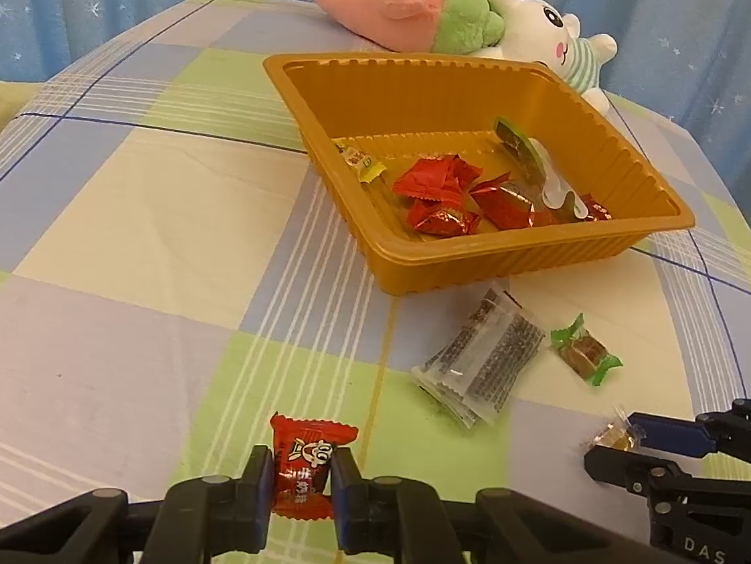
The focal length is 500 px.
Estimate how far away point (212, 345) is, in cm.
25.1
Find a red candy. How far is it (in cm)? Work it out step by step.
Location: (307, 472)
Endpoints: (301, 519), (314, 420)
Apparent size = sqrt((314 - 301)^2 + (519 - 420)^2) = 100 px
Physical size: about 3.3 cm
Distance from the camera = focal length * physical size / apparent size = 500 * 3.3 / 100 = 16.5 cm
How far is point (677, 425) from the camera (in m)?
0.201
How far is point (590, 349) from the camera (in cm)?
25.9
